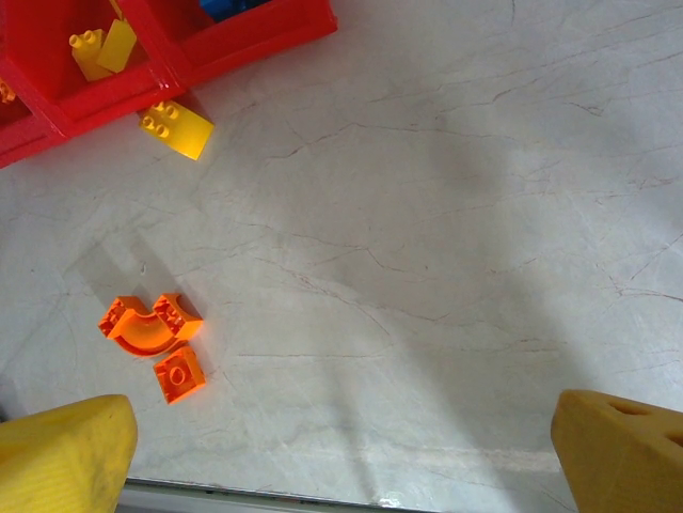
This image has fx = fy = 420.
Give me the depth of the yellow brick seen at (169, 122). Answer: Roughly 31.9 centimetres.
how wide would u say the yellow brick seen at (169, 122) is Answer: Roughly 3.1 centimetres.
Report the depth value at the small square seen at (178, 373). Answer: Roughly 31.1 centimetres.
What's the as-the-crow-flies distance from the small square seen at (178, 373) to the yellow brick seen at (169, 122)? Answer: Roughly 19.0 centimetres.
What would a ruler say the yellow brick seen at (169, 122) is, lengthwise? Answer: Roughly 5.2 centimetres.
